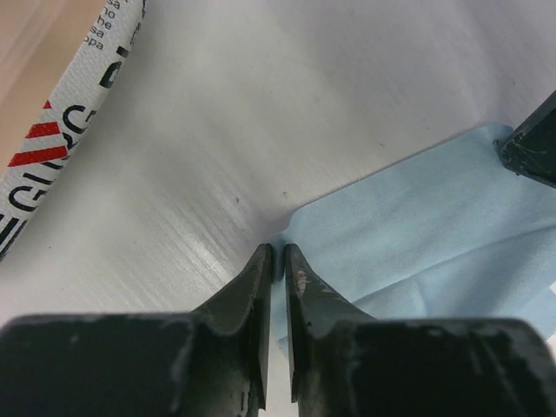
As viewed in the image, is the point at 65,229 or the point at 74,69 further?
the point at 65,229

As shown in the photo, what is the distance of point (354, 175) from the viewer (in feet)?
0.48

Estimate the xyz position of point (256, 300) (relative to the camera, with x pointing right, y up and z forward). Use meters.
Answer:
(-0.007, -0.024, 0.087)

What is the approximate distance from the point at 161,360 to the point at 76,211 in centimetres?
14.3

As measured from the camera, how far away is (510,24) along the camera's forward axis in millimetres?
137

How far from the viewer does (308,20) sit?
5.39 inches

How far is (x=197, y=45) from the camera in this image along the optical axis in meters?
0.14

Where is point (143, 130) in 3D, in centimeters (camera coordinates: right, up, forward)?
(-5.9, 3.3, 14.4)

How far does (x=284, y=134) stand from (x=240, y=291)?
7.6cm

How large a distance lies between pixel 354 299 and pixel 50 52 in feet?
0.55

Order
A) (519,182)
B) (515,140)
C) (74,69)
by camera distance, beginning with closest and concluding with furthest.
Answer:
(74,69) < (515,140) < (519,182)

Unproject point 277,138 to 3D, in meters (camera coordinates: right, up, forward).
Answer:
(-0.002, 0.029, 0.144)

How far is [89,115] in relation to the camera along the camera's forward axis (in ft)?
0.34

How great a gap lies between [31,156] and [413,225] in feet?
0.47

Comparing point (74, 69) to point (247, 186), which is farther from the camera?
point (247, 186)

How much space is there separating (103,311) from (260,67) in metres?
0.13

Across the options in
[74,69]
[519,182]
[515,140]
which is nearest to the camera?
[74,69]

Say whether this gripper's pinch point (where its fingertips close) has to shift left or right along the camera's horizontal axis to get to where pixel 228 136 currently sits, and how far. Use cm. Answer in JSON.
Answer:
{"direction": "left", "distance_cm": 2.1}

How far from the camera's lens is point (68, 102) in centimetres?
9.7

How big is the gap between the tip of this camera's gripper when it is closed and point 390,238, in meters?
0.05

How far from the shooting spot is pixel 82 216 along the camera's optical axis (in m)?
0.15

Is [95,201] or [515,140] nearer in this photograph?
[515,140]

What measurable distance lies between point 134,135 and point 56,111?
48mm

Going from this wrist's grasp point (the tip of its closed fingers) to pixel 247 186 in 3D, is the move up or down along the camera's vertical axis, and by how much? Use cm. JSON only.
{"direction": "up", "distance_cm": 2.9}

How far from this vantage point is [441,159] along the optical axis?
0.477 feet

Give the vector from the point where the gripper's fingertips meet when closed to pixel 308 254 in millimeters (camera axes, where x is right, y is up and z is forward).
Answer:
(14, -2, 3)

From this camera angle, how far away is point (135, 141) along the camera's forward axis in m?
0.14
